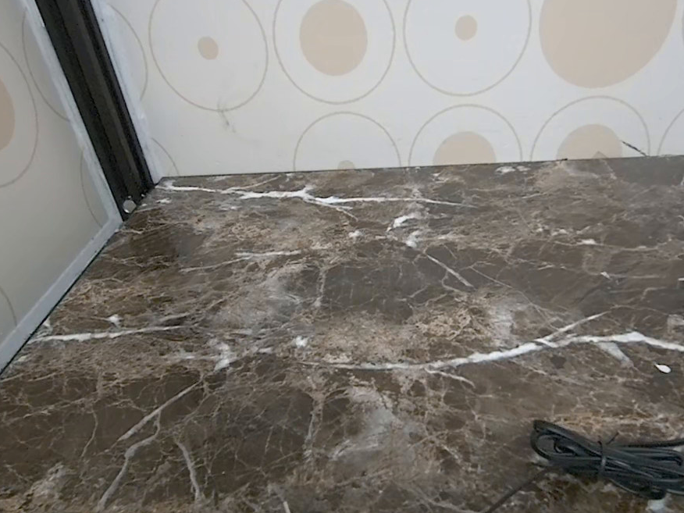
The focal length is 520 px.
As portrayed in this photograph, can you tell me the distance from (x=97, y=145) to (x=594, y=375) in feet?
1.478

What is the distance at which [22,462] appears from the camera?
26.1 centimetres

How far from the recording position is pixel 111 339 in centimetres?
32.4

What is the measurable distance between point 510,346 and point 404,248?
107 millimetres

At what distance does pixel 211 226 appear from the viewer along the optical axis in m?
0.415

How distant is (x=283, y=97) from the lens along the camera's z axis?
0.479 meters

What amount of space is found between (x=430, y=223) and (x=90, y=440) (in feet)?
0.802

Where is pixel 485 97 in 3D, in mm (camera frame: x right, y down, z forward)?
(127, -130, 455)

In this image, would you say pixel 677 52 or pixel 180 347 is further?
pixel 677 52

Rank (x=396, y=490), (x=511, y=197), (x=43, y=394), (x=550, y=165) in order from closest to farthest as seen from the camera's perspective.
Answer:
(x=396, y=490), (x=43, y=394), (x=511, y=197), (x=550, y=165)

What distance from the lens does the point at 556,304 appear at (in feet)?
0.973

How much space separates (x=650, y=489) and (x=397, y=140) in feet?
1.140

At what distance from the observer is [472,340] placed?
0.931 ft

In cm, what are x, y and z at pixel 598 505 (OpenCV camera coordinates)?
(10.3, 9.4, 20.5)

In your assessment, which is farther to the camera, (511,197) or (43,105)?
(43,105)

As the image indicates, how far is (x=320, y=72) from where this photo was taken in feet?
1.516

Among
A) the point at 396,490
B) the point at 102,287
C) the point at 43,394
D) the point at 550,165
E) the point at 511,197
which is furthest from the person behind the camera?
the point at 550,165

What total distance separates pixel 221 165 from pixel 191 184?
0.181 feet

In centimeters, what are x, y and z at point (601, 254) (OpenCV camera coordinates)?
(16.7, -0.1, 32.7)

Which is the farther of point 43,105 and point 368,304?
point 43,105

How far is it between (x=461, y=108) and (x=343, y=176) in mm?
121

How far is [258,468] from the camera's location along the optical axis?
24.1 cm

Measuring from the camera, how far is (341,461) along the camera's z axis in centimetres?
23.8
